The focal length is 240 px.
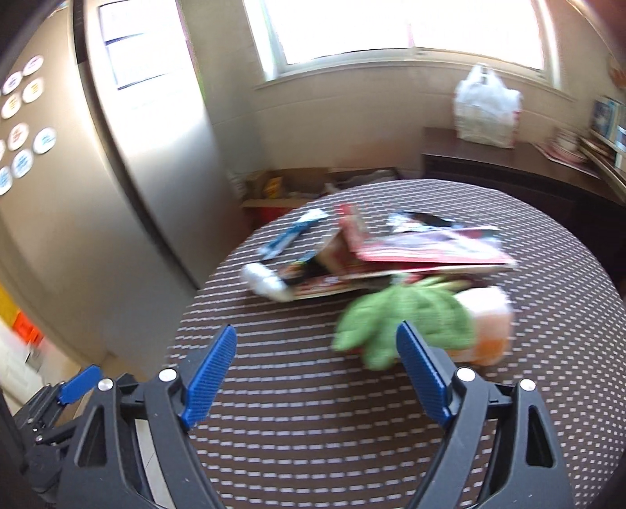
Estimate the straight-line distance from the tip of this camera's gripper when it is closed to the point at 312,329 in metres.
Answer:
0.084

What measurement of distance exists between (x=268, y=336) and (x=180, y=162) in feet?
2.856

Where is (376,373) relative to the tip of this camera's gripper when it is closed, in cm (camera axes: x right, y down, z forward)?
(4.6, 4.9, 3.9)

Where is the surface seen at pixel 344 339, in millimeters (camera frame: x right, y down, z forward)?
(21, 53, 160)

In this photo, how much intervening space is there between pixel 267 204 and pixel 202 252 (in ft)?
1.453

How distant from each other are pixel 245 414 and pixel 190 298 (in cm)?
91.4

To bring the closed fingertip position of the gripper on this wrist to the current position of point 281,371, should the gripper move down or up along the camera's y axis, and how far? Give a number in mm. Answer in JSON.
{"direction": "down", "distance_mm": 54}

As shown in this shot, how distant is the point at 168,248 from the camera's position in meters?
0.806

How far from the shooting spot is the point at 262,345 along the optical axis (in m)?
0.208

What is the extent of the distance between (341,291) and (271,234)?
0.523 ft

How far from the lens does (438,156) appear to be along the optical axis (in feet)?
1.962

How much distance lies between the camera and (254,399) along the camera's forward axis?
6.67 inches

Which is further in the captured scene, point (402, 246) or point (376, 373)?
point (402, 246)

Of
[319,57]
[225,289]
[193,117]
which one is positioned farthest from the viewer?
[319,57]

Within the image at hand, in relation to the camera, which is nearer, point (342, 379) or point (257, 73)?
point (342, 379)

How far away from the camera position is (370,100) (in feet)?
2.954

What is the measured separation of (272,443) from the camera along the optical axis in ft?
0.459

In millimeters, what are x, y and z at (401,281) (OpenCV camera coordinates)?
(65, 14, 174)

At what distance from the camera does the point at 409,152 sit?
99.8 cm

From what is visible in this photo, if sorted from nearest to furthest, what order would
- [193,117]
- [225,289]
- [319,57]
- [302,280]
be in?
1. [302,280]
2. [225,289]
3. [193,117]
4. [319,57]

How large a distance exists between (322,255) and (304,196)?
1.150 meters

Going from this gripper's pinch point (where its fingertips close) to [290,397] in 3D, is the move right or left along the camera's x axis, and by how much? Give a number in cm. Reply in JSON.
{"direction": "left", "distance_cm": 2.0}

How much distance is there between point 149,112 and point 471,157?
1.089 metres

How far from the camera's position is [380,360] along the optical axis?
0.449 feet

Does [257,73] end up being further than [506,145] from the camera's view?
Yes

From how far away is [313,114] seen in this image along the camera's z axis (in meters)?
1.047

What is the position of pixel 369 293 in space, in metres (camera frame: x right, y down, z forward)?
(0.048, 0.027, 0.206)
